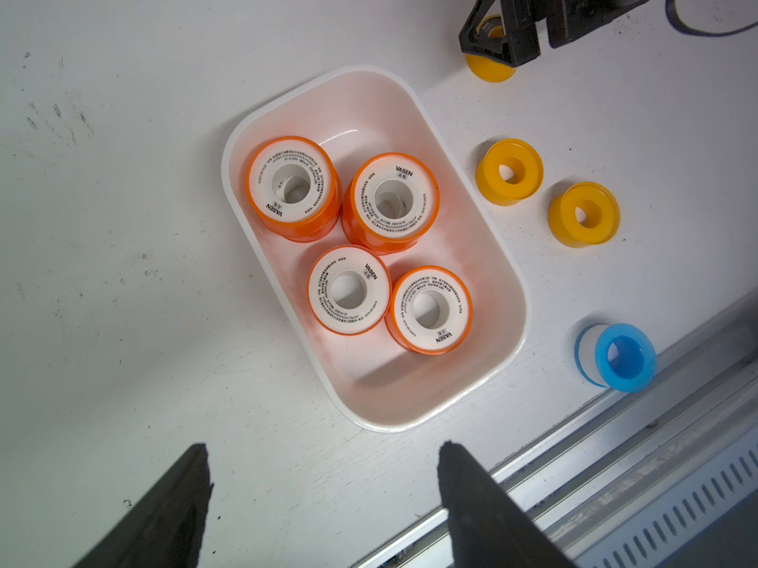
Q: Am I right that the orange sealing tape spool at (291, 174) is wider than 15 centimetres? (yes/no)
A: No.
